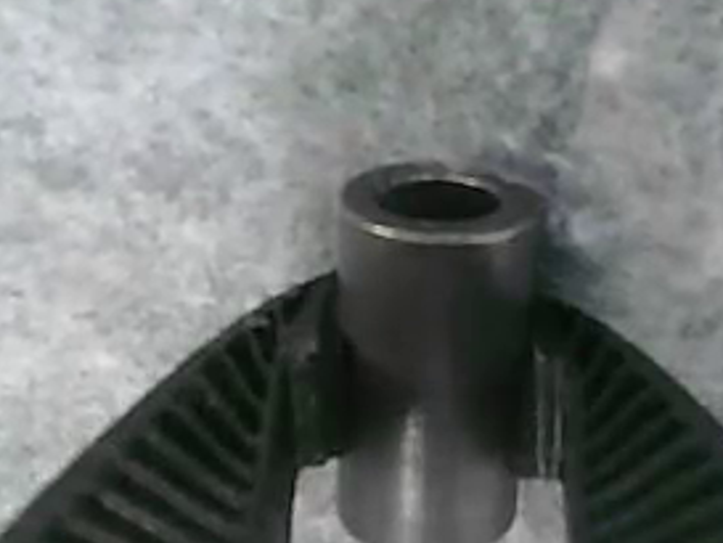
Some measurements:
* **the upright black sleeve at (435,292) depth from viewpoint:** 4in
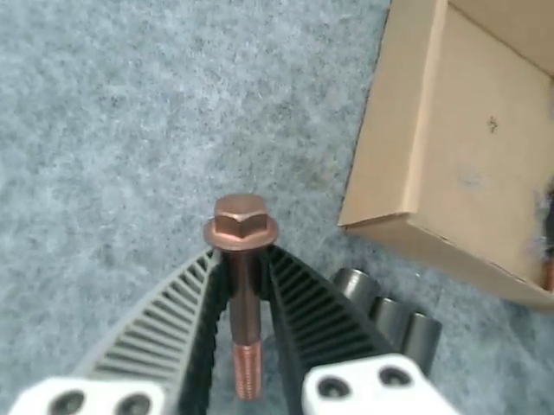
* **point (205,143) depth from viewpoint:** 8in
